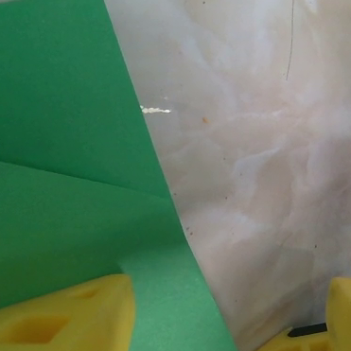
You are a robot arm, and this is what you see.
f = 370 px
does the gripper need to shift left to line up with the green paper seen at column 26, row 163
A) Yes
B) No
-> A
